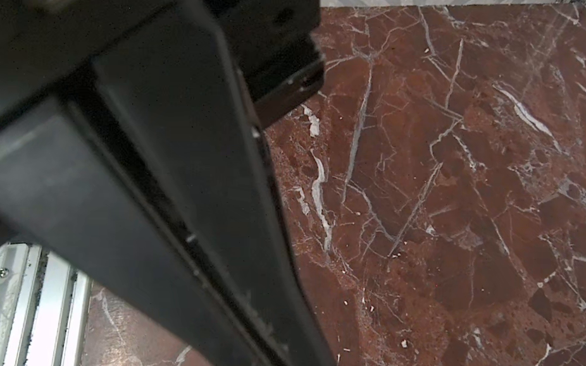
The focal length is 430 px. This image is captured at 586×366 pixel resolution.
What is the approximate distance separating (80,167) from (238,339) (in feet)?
0.123

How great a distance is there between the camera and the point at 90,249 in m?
0.071

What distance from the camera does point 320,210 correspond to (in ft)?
1.523

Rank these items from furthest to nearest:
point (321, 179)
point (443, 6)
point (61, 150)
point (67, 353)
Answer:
point (443, 6) > point (321, 179) > point (67, 353) > point (61, 150)

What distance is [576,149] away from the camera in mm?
522

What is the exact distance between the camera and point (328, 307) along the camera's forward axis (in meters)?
0.402

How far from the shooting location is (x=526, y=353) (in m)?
0.379

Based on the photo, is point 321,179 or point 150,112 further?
point 321,179

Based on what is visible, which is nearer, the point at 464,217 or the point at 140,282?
the point at 140,282

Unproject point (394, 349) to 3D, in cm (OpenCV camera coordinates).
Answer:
(9.5, 14.6, 38.0)

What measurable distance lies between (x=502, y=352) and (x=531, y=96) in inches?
13.64

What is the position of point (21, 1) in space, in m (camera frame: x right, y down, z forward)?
(-0.044, -0.027, 0.075)

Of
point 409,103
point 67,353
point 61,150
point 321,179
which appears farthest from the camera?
point 409,103

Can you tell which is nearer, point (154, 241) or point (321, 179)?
point (154, 241)

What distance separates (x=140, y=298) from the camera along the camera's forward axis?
2.85 inches

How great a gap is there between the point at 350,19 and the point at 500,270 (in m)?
0.403

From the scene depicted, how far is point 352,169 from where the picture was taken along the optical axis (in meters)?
0.496

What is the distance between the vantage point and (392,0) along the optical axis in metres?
0.743

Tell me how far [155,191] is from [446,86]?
566 millimetres

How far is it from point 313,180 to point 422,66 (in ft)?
0.797

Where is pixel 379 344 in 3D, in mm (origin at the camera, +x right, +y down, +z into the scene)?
(81, 142, 382)

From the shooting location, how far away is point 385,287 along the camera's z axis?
1.359 feet

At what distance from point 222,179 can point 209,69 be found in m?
0.017
